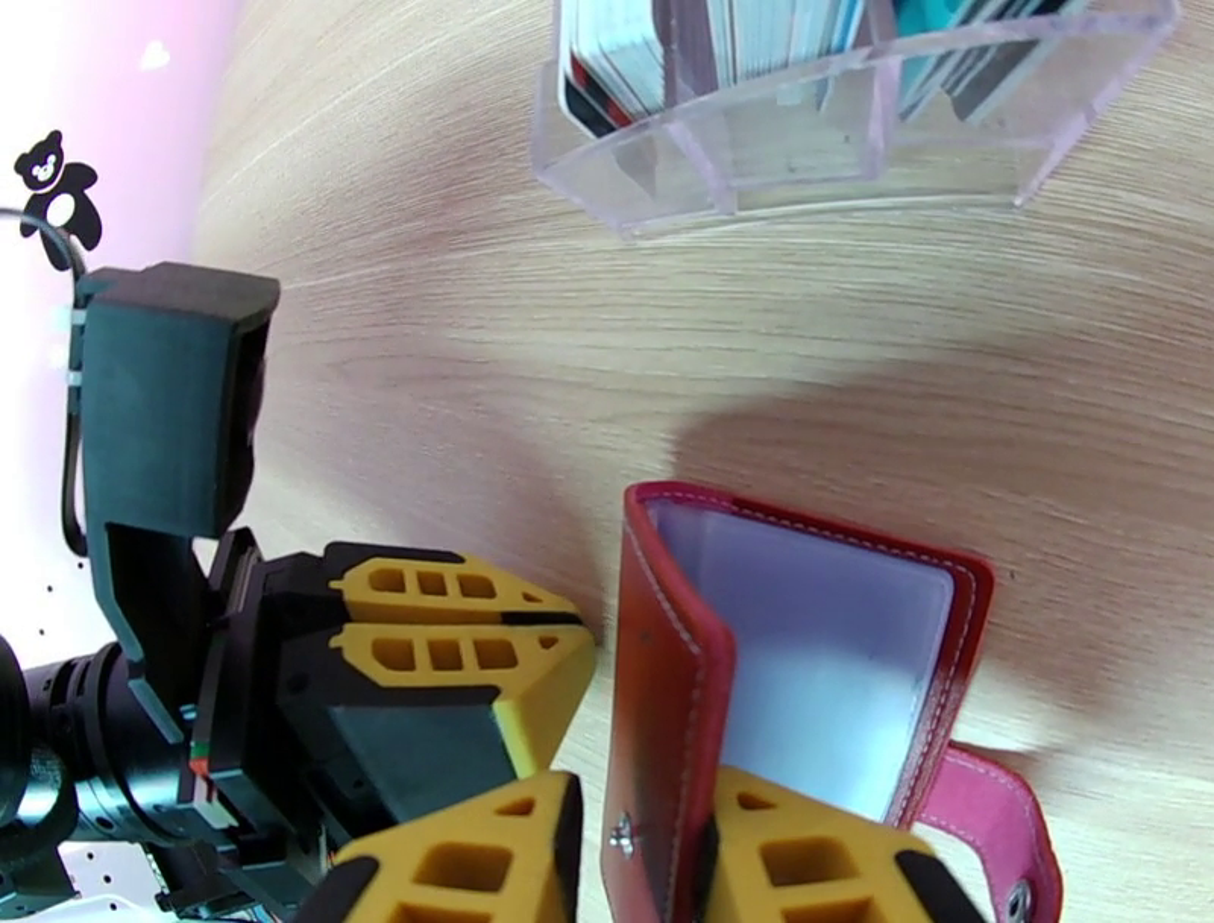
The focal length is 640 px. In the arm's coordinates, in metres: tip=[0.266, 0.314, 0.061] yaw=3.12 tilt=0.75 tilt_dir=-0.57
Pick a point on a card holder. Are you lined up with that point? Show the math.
Card holder: at (794, 648)
Spot straight below the gripper: (775, 690)
Gap right in the picture ≈ 0.004 m
Gap up in the picture ≈ 0.010 m
Picture right, in the arm's axes = (cos(yaw), sin(yaw)) = (cos(3.12), sin(3.12)) = (-1.000, 0.022)
Picture up, in the arm's axes = (-sin(yaw), cos(yaw)) = (-0.022, -1.000)
Move = gap right · picture right + gap up · picture up = 0.004 · (-1.000, 0.022) + 0.010 · (-0.022, -1.000) = (-0.004, -0.010) m
Goal = tip + move = (0.266, 0.314) + (-0.004, -0.010) = (0.262, 0.304) m
Distance to move = √((-0.004)² + (-0.010)²) = 0.011 m
Lined up (within 0.02 m)? 0.011 < 0.02, so yes
